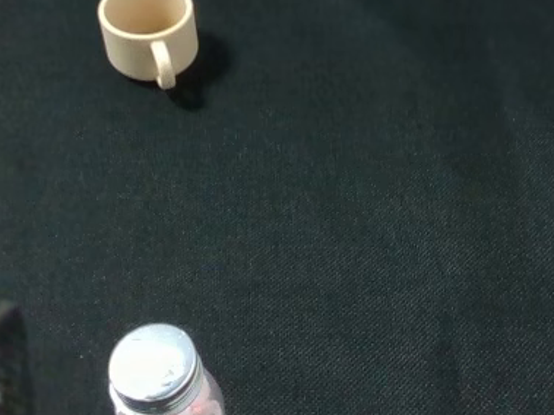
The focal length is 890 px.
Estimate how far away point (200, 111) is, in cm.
51.9
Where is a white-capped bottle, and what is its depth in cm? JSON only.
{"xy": [167, 396], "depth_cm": 31.3}
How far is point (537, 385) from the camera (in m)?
0.413
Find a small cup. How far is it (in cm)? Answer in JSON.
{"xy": [146, 13], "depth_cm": 55.4}
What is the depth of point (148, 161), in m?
0.492
